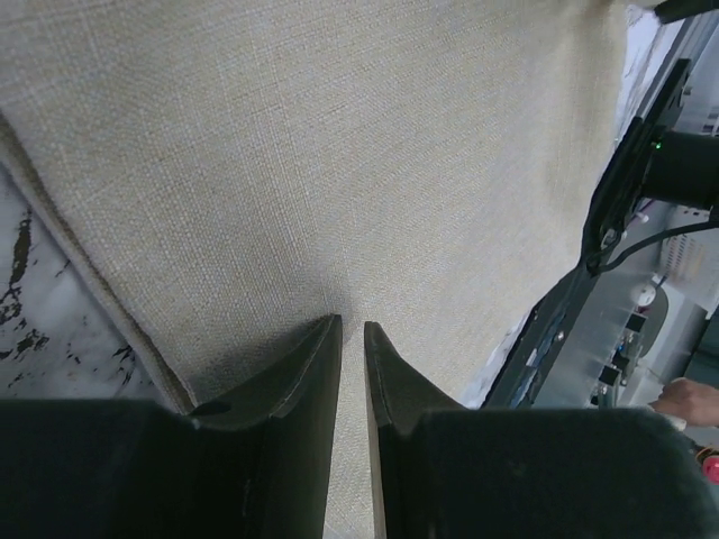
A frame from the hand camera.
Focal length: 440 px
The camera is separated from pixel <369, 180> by 14.0 centimetres.
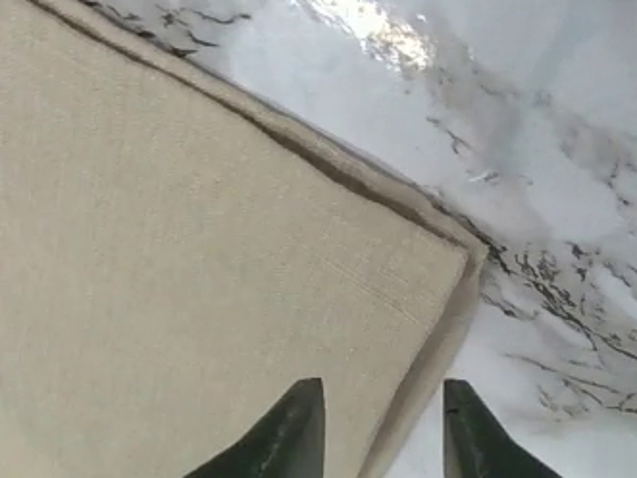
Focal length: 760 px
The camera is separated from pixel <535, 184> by 17.7 centimetres.
